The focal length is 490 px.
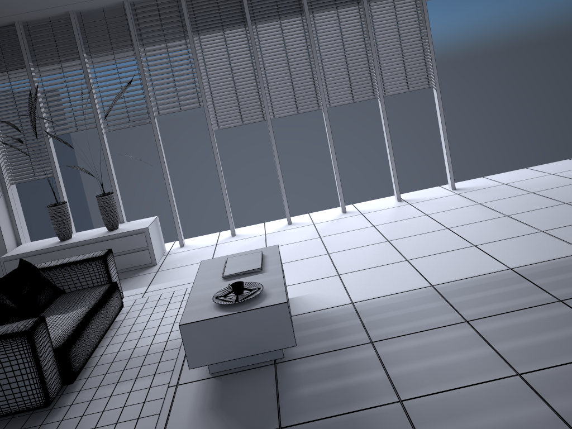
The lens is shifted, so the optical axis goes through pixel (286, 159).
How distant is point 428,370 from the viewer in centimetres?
262

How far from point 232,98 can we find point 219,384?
3871mm

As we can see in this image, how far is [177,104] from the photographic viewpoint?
611 cm

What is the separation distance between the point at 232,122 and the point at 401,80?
2208 millimetres

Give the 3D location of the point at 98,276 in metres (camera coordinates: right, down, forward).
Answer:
(-1.62, 1.00, 4.23)

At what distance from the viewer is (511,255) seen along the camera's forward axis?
12.8ft

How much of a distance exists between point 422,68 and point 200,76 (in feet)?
9.13

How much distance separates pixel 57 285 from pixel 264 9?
3824 mm

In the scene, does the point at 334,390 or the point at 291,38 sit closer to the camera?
the point at 334,390

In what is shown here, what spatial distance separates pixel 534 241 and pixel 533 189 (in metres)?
1.76

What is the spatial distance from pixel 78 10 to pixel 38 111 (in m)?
1.29

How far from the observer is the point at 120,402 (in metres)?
2.90

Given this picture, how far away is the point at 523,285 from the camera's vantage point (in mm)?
3352

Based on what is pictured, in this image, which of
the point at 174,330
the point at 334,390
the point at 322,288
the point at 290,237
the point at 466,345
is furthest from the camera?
the point at 290,237

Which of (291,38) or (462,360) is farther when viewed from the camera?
(291,38)

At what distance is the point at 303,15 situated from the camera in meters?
6.07

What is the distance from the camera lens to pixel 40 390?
2.86 meters

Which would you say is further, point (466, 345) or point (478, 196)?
point (478, 196)

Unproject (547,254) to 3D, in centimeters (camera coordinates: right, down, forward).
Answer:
(200, 73, 377)

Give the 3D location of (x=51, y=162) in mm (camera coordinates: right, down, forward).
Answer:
(-2837, 37, 5961)

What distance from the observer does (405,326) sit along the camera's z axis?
3123 mm

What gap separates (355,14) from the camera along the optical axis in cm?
612

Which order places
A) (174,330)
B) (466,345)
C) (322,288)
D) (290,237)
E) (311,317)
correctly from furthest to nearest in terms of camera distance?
(290,237), (322,288), (174,330), (311,317), (466,345)
